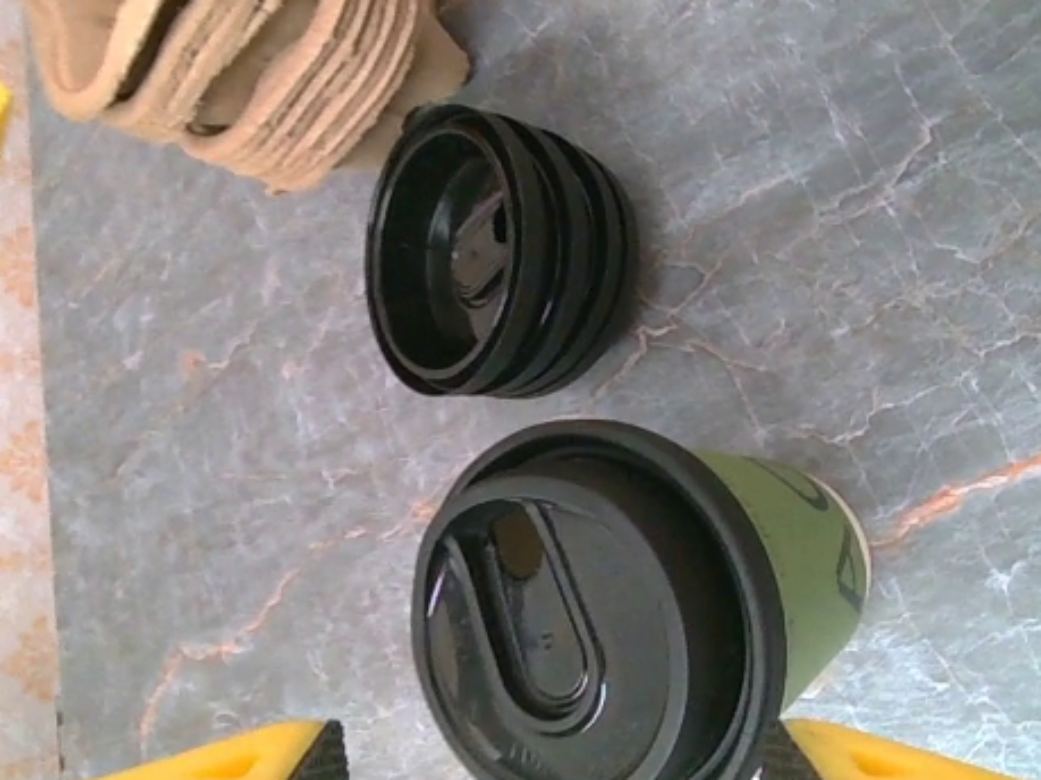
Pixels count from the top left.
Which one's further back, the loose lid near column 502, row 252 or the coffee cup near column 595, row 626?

the loose lid

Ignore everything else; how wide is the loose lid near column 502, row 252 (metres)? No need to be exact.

0.09 metres

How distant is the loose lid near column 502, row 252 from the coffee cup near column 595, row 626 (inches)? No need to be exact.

5 inches

